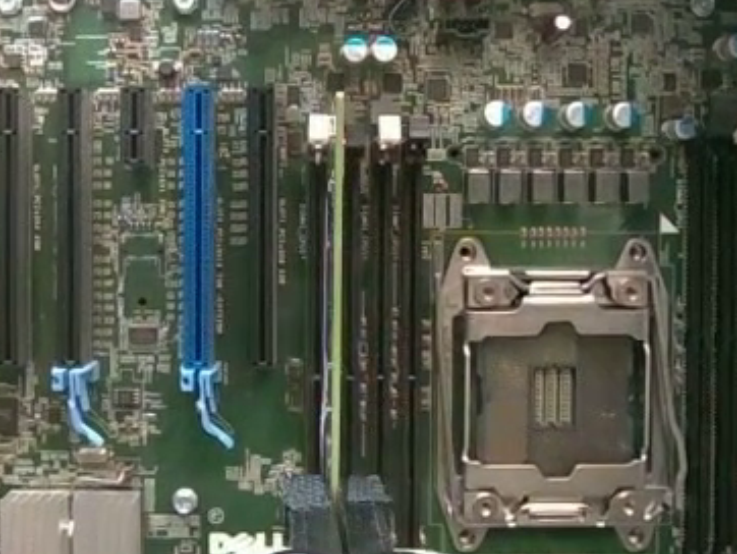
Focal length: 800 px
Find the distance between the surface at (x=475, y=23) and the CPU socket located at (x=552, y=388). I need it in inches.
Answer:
5 in
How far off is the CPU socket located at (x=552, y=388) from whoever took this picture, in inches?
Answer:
11 in
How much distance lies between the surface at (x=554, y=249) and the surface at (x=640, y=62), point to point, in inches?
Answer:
3 in
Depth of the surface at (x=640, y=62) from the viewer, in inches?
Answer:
11 in
